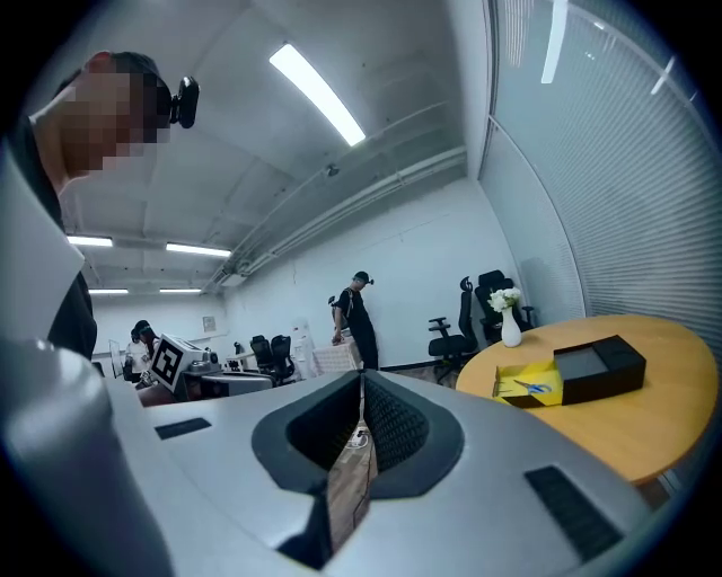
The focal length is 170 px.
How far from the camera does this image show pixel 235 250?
3.04 meters

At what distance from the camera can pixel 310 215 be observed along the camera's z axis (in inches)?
128.83

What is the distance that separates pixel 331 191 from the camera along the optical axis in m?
2.93

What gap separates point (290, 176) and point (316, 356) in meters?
3.10

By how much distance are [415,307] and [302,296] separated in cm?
235.1

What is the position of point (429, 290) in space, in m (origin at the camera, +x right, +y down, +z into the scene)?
(1.013, 0.035, 2.431)

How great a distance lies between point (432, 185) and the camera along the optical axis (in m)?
2.41

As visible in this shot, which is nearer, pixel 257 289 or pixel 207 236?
pixel 207 236

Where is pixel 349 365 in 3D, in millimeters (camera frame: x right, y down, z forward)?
(-148, 977, 2024)

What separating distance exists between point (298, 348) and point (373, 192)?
3.23m

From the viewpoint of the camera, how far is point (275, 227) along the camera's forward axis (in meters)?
3.53

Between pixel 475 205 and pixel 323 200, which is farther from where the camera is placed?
pixel 323 200

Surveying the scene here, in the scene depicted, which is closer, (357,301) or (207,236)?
(357,301)

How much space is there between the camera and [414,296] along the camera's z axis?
99.69 inches

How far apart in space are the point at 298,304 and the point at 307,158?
288.8 centimetres

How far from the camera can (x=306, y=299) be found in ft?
11.61

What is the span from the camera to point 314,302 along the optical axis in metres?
3.43
